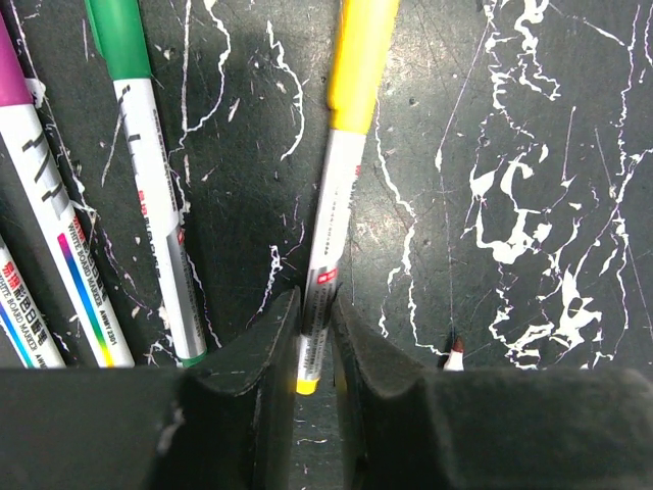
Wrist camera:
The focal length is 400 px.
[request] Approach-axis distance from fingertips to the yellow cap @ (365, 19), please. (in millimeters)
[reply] 35 mm
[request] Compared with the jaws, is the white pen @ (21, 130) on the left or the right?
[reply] left
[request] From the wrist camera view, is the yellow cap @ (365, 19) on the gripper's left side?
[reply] no
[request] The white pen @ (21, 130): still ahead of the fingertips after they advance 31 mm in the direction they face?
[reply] no
